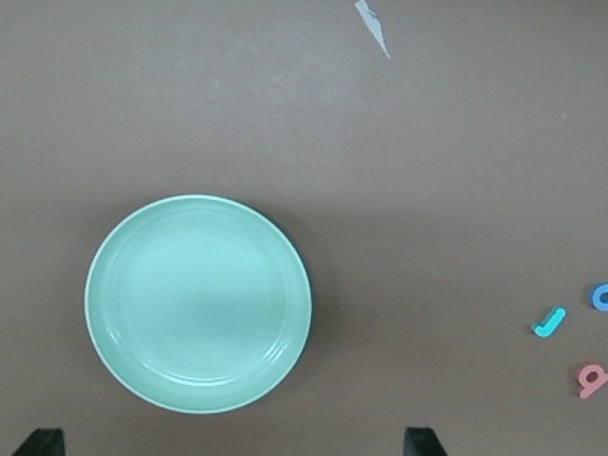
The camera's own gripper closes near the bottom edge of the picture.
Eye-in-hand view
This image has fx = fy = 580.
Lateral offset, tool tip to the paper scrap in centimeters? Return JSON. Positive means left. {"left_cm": -8.5}
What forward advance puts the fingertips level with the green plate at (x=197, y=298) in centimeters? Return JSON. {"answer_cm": 35.3}
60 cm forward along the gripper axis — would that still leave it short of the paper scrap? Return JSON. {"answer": false}
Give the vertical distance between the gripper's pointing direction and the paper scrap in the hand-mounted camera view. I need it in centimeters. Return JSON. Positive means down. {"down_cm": -21.9}
